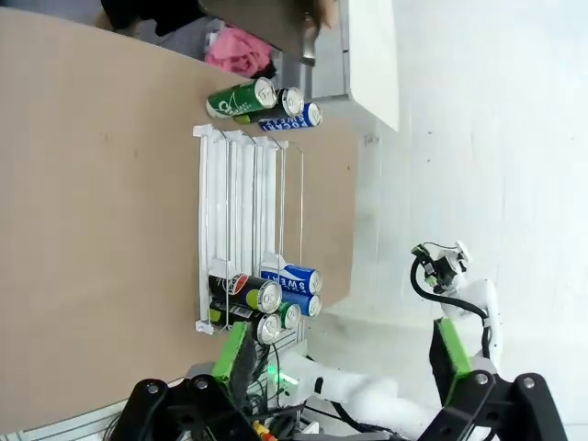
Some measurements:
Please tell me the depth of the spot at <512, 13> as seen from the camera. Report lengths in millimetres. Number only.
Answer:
1498
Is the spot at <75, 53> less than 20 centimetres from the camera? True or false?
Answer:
false
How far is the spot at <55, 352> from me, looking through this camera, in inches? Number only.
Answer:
14.4
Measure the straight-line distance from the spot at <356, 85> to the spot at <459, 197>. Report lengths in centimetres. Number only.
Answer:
107.6
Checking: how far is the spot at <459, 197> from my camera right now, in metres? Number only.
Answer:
1.804
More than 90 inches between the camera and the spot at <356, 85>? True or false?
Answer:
false
